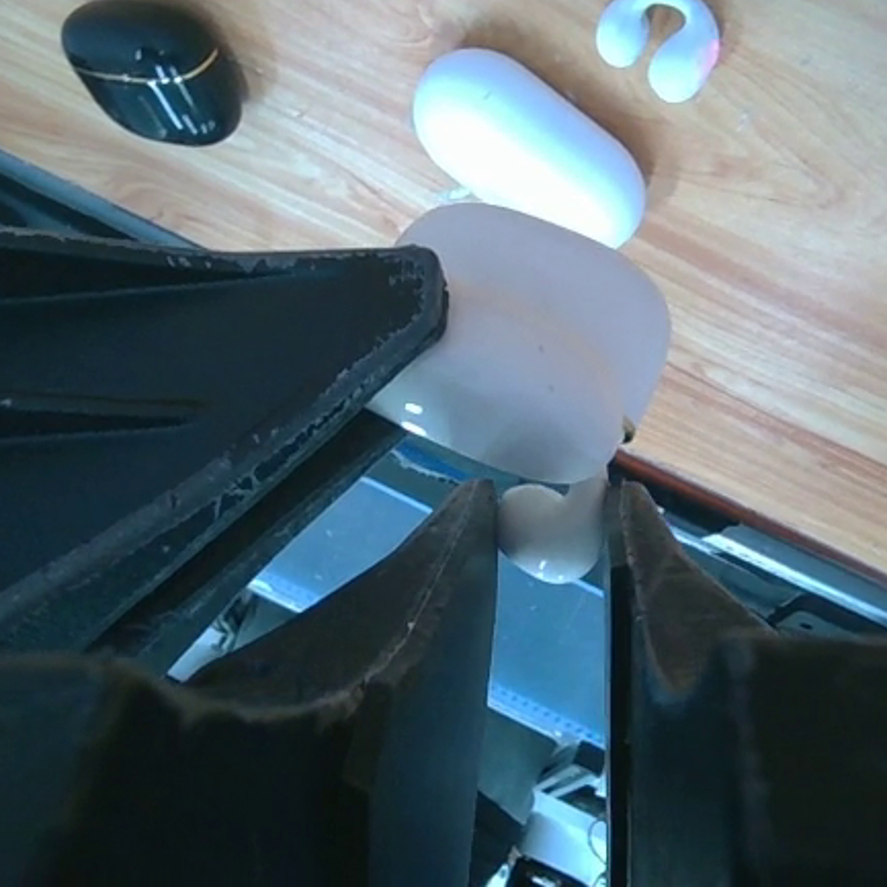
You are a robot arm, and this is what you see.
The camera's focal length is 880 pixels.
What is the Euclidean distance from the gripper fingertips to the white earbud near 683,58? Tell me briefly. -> Distance from the claw tips to the white earbud near 683,58 is estimated at 0.105 m.
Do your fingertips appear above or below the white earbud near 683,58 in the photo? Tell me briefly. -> The fingertips appear below the white earbud near 683,58 in the photo.
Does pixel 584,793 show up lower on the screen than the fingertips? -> Yes.
